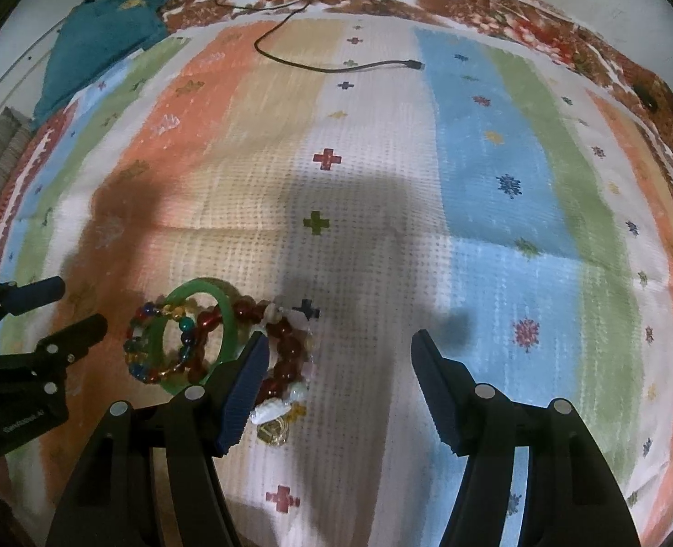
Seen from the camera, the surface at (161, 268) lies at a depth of 171 millimetres.
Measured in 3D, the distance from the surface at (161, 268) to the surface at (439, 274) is 184 millimetres.
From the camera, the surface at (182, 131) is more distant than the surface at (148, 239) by 40 millimetres.
